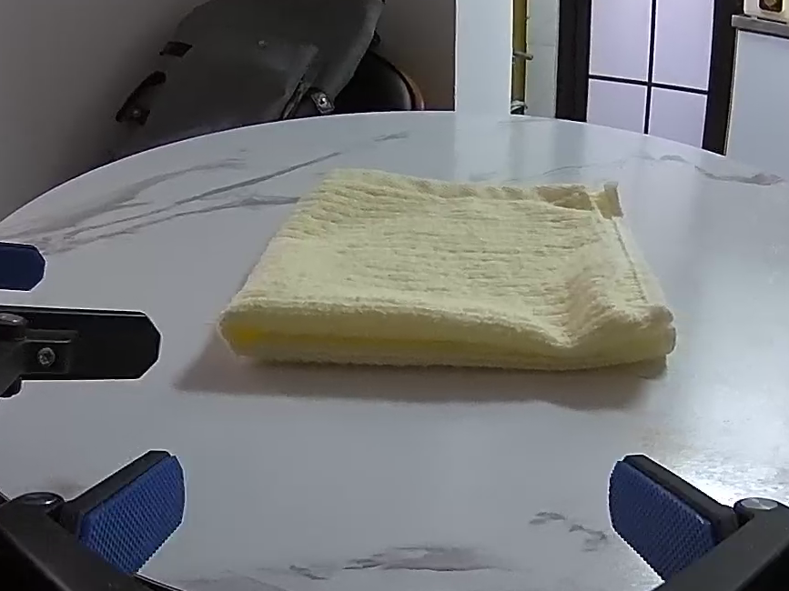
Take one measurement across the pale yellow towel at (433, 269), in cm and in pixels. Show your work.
Real span ≈ 16.3 cm
Edge pixels: (258, 263), (654, 278)
Apparent span = √((654 - 258)² + (278 - 263)²) = 396 px
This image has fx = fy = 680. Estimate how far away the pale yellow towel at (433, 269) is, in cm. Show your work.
Depth = focal length × real span / apparent span = 680 × 16.3 / 396 = 28.0 cm
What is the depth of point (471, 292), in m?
0.26
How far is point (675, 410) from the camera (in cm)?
21.2
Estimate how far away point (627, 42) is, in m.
2.43
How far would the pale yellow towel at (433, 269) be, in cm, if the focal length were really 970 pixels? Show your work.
Depth = focal length × real span / apparent span = 970 × 16.3 / 396 = 39.9 cm
